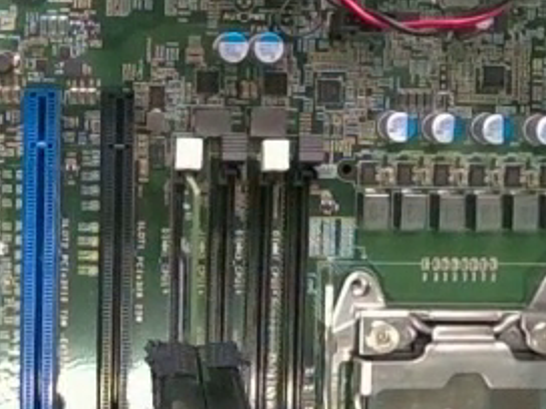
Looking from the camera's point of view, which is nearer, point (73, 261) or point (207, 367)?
point (207, 367)

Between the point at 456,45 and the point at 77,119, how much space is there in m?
0.107

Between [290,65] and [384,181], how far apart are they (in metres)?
0.041

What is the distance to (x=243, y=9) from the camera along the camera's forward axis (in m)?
0.213

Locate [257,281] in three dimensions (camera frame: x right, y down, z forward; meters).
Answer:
(-0.005, 0.021, 0.222)

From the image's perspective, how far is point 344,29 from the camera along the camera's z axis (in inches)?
8.60

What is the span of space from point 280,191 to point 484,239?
0.060m

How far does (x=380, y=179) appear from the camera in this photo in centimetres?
22.5

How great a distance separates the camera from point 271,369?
0.225 meters

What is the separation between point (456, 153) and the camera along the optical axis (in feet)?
0.749

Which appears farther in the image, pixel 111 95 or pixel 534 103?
pixel 534 103

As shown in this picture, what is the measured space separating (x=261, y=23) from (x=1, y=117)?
0.248 feet

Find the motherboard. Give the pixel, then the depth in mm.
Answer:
[466, 61], 226 mm

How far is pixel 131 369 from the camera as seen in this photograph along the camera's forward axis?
0.219 meters

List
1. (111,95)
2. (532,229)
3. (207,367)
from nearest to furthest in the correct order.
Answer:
(207,367), (111,95), (532,229)

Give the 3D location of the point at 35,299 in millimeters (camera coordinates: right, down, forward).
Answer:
(-63, 25, 206)

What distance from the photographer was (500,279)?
235 millimetres

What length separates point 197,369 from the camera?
141mm
